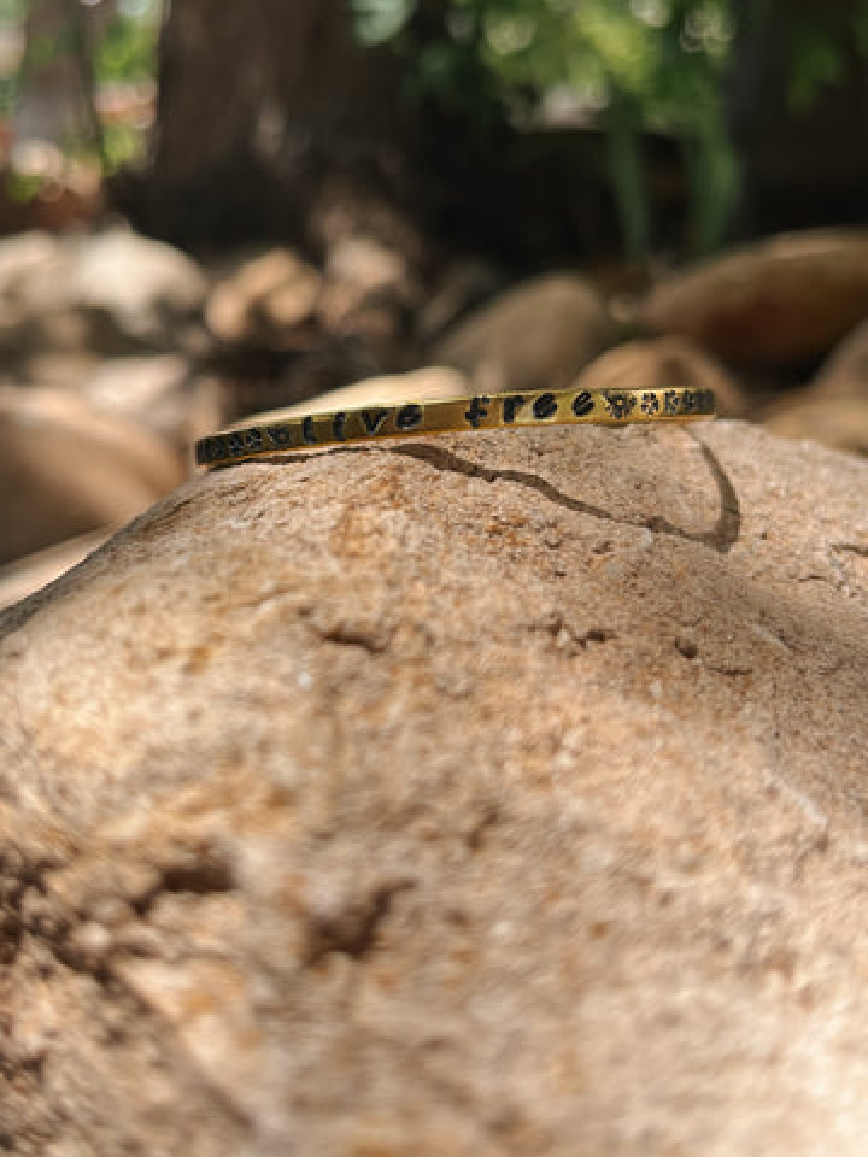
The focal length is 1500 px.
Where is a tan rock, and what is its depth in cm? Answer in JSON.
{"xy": [377, 394], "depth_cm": 57.5}
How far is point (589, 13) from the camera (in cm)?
95.5
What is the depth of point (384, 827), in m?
0.313
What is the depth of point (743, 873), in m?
0.320
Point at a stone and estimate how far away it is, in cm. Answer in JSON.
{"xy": [529, 336], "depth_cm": 72.6}
